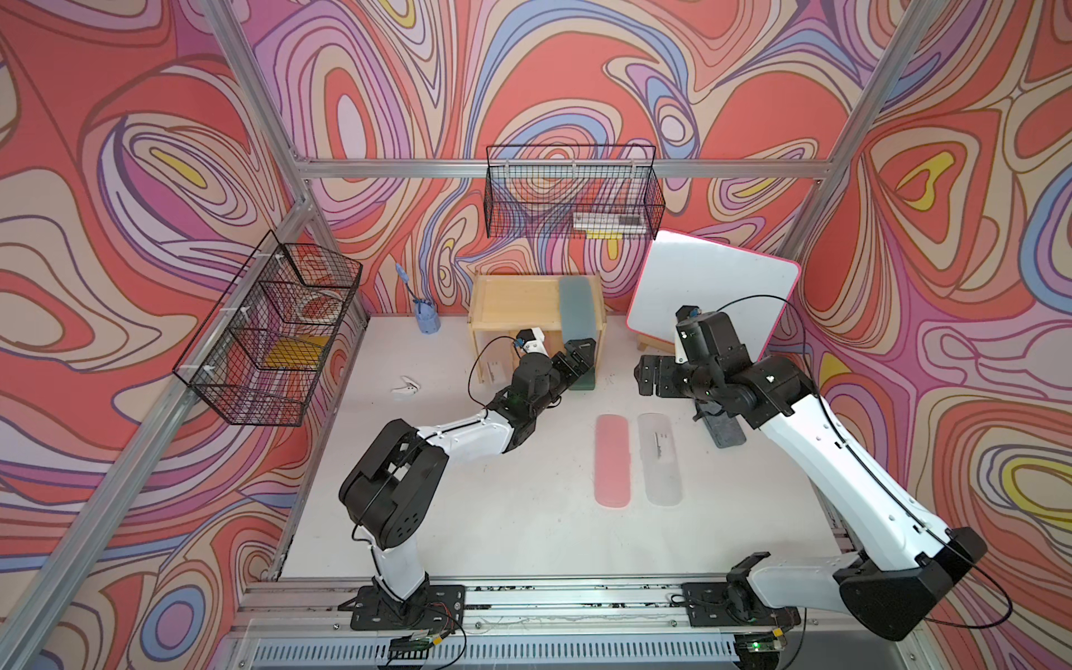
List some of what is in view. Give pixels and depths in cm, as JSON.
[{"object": "clear pencil case top", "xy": [661, 468], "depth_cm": 92.4}, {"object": "small white clip", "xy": [411, 387], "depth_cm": 104.4}, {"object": "yellow item in basket", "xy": [298, 353], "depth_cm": 73.2}, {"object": "green circuit board", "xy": [416, 644], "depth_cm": 71.4}, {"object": "blue pen cup", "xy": [427, 312], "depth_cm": 113.0}]
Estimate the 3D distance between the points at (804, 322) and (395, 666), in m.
1.148
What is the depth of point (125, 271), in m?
0.553
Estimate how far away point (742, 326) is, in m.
1.001
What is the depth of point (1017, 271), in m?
0.571
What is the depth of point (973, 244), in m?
0.629
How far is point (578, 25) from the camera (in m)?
0.748
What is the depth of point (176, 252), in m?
0.628
